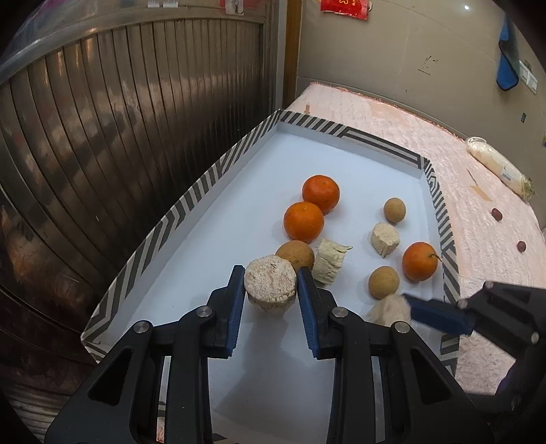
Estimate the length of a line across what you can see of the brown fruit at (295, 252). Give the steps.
Actual size ≈ 2.4 cm
Edges: (284, 243), (312, 266)
Size in pixels = √((312 − 284)² + (266 − 243)²) = 36 px
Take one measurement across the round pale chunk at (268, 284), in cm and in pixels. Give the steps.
Actual size ≈ 3.3 cm
Edges: (267, 311), (271, 254)
Size in pixels = √((271 − 267)² + (311 − 254)²) = 57 px
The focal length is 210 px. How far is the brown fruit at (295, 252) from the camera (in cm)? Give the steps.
Depth = focal length × actual size / size in pixels = 210 × 2.4 / 36 = 14.0 cm
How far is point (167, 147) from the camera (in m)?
0.290
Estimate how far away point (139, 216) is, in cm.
27.4
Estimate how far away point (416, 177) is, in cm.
24.0
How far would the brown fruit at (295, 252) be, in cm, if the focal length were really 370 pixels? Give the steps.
Depth = focal length × actual size / size in pixels = 370 × 2.4 / 36 = 24.7 cm
